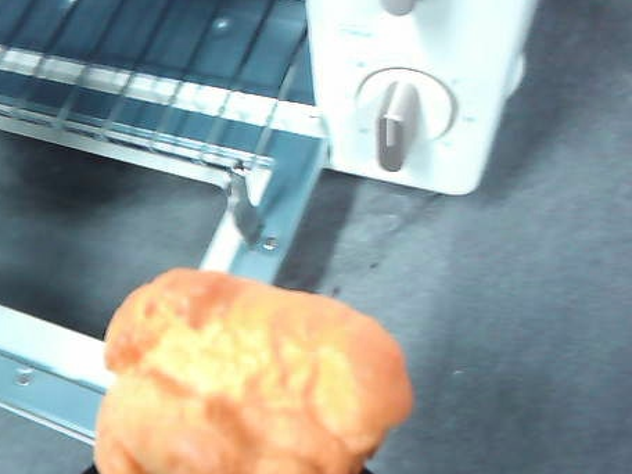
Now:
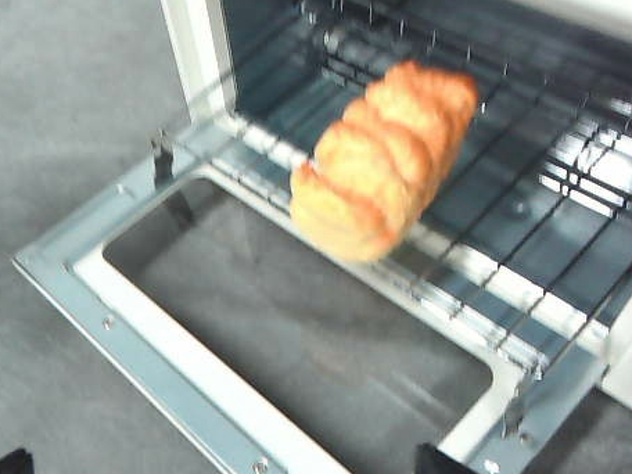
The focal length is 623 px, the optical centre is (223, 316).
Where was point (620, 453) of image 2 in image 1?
[379, 227]
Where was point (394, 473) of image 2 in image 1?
hidden
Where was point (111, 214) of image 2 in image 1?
out of view
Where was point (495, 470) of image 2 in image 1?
[251, 284]
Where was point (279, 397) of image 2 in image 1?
[48, 303]
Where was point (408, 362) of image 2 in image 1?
[165, 219]
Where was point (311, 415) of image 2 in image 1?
[85, 308]
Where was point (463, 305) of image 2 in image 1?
[182, 136]
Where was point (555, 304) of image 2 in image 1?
[257, 99]
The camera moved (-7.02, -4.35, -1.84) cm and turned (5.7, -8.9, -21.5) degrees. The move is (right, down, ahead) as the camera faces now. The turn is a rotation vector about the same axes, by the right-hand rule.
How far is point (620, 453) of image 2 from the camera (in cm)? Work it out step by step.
Match in image 1: (379, 227)
Lens distortion: small
Corrected for the turn = (379, 227) rotated by (-5.7, 8.9, 21.5) degrees = (495, 370)
Parallax in x = 495 − 620 = -125 px
Pixels from centre = 495 − 223 = 272 px
Depth = (focal length × move right − pixels from centre × move ahead) / parallax = (623 × (-7.02) − 272 × (-1.84)) / (-125) = (-4373.46 − (-500.48)) / (-125) = -3872.98 / (-125) = 31.0 cm
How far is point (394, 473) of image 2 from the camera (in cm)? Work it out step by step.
Match in image 1: hidden, so can't triangulate
Estimated depth ≈ 32.4 cm
